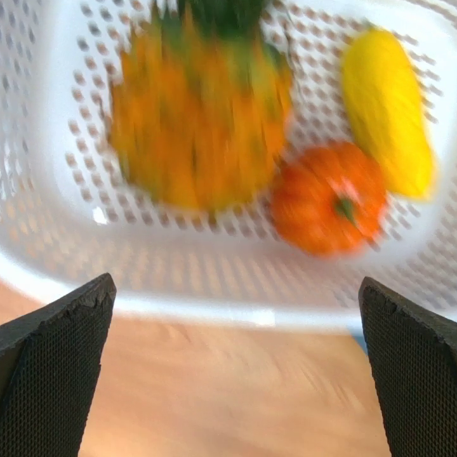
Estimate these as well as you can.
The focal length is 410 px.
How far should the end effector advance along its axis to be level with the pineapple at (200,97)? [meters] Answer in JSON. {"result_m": 0.094}
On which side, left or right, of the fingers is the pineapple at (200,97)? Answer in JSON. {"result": "left"}
